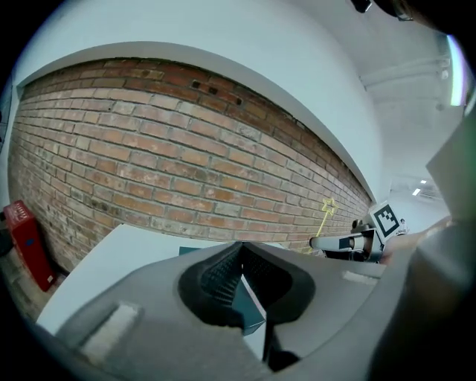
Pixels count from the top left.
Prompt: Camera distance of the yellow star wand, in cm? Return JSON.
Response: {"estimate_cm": 75.4}

